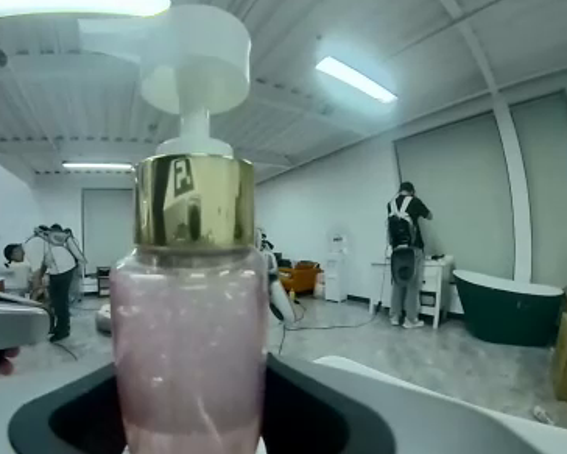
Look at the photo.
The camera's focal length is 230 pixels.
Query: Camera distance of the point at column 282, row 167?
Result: 5.40m.
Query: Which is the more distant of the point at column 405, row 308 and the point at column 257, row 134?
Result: The point at column 257, row 134, it's more distant.
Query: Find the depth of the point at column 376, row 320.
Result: I'd say 3.26m.
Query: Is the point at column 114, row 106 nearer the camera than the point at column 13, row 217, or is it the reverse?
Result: That's the point at column 114, row 106.
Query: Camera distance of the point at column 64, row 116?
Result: Somewhere near 2.07m.
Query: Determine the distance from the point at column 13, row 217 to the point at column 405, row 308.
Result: 7.87m or so.
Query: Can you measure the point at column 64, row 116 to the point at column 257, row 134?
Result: About 3.07m, straight-line.
